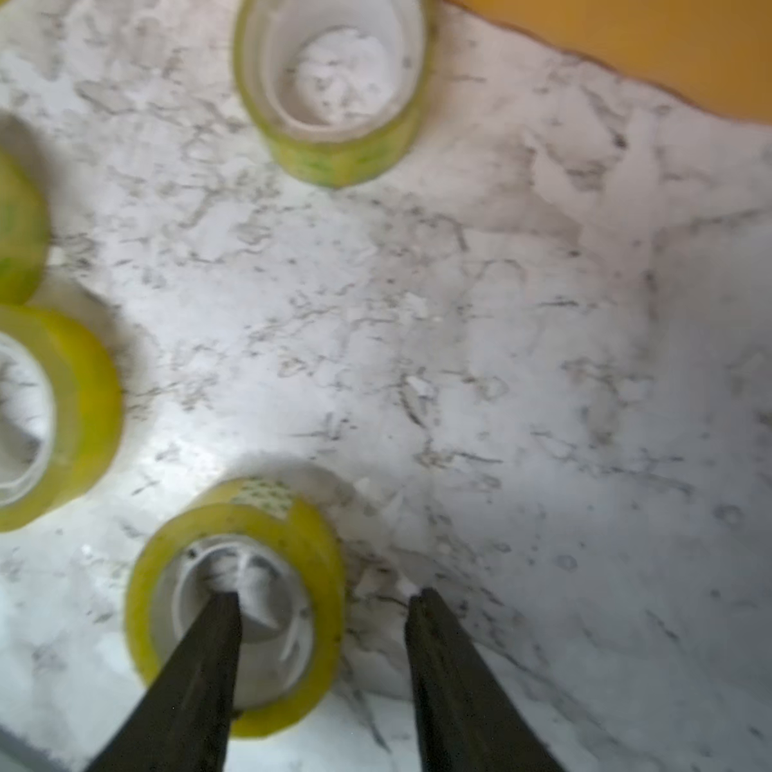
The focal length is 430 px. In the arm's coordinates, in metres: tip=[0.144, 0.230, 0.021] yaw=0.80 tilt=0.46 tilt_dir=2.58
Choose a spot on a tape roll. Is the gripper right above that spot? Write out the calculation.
Tape roll: at (251, 542)
Going straight down, the gripper lands at: (329, 625)
Error right in the image: about -0.017 m
Error up in the image: about 0.019 m
Image right, in the arm's axes = (cos(yaw), sin(yaw)) = (cos(0.80), sin(0.80)) = (0.697, 0.717)
Image up, in the arm's axes = (-sin(yaw), cos(yaw)) = (-0.717, 0.697)
Move = error right * image right + error up * image up = -0.017 * (0.697, 0.717) + 0.019 * (-0.717, 0.697) = (-0.025, 0.001) m
Goal = tip + move = (0.144, 0.230) + (-0.025, 0.001) = (0.119, 0.231) m
Length of the move = sqrt((-0.025)^2 + 0.001^2) = 0.025 m
Lined up (within 0.02 m)? 0.025 >= 0.02, so no
